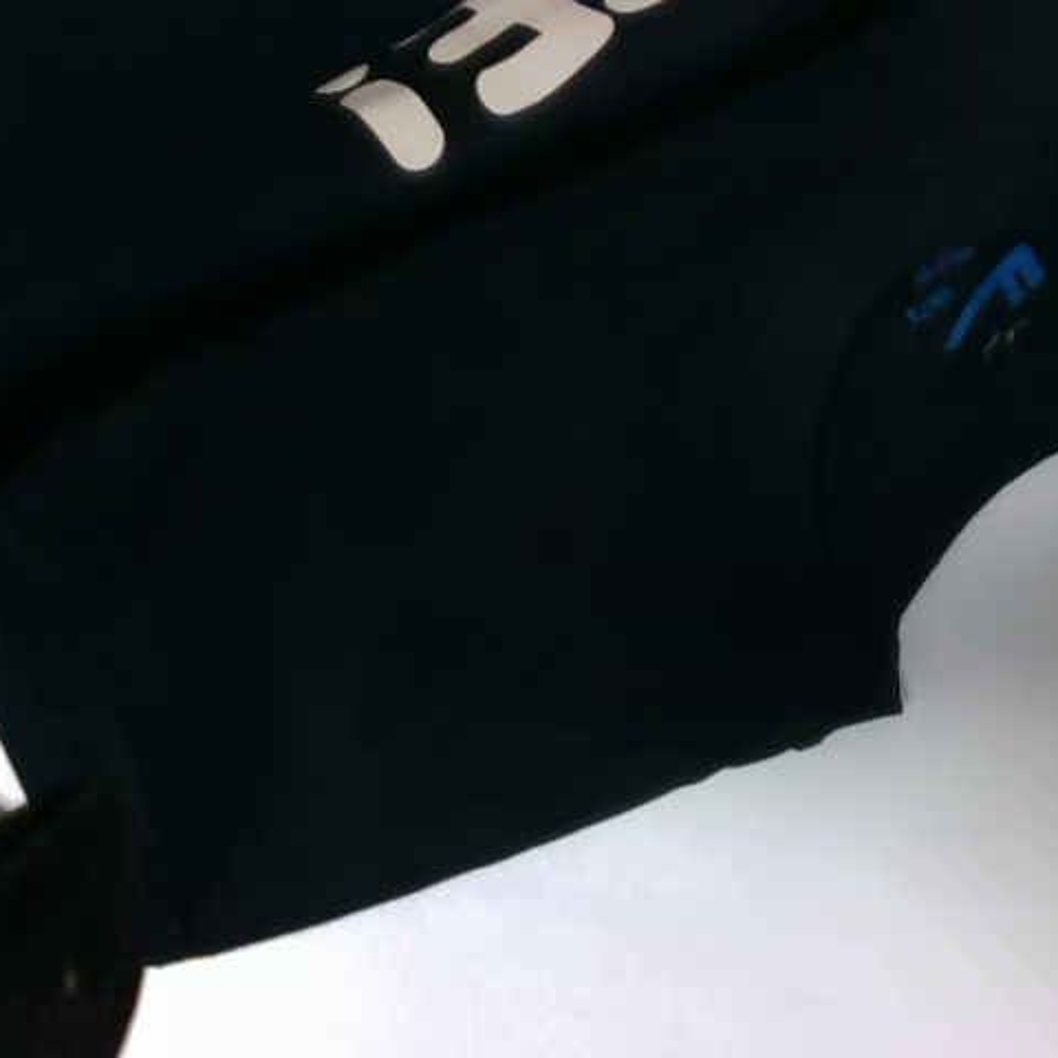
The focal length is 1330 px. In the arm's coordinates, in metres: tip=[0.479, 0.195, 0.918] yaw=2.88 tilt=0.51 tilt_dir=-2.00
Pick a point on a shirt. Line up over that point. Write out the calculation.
Shirt: pixel (439, 441)
Where the gripper would land: (536, 746)
Error right in the image ≈ -0.022 m
Error up in the image ≈ 0.071 m
Image right, in the arm's axes = (cos(yaw), sin(yaw)) = (cos(2.88), sin(2.88)) = (-0.966, 0.259)
Image up, in the arm's axes = (-sin(yaw), cos(yaw)) = (-0.259, -0.966)
Move = error right × image right + error up × image up = -0.022 × (-0.966, 0.259) + 0.071 × (-0.259, -0.966) = (0.003, -0.074) m
Goal = tip + move = (0.479, 0.195) + (0.003, -0.074) = (0.482, 0.121) m
Distance to move = √(0.003² + (-0.074)²) = 0.074 m
Already lined up (within 0.02 m)? 0.074 ≥ 0.02, so no
